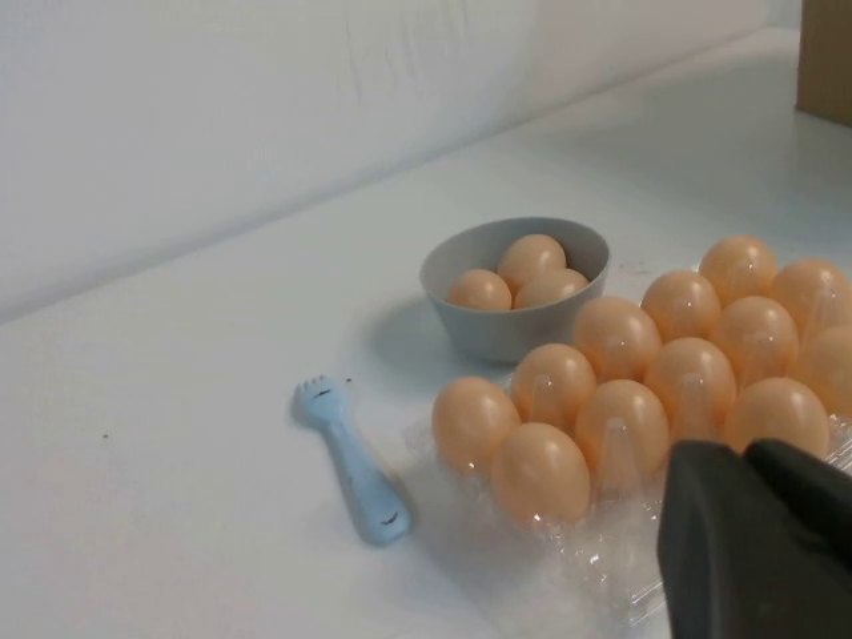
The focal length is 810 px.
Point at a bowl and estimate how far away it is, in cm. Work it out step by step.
Location: (493, 336)
Edge pixels: (438, 316), (608, 252)
Span in pixels = sqrt((608 - 438)^2 + (316 - 252)^2) = 182 px
Physical span ≈ 12.0 cm
Distance = focal length * physical span / span in pixels = 810 * 12.0 / 182 = 53.4 cm
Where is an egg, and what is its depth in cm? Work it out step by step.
Location: (474, 416)
Edge pixels: (445, 462), (494, 384)
Span in pixels = sqrt((494 - 445)^2 + (462 - 384)^2) = 92 px
Physical span ≈ 4.6 cm
Distance = focal length * physical span / span in pixels = 810 * 4.6 / 92 = 40.5 cm
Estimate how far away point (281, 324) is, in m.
0.64
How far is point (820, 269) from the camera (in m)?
0.43
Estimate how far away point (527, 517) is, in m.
0.36
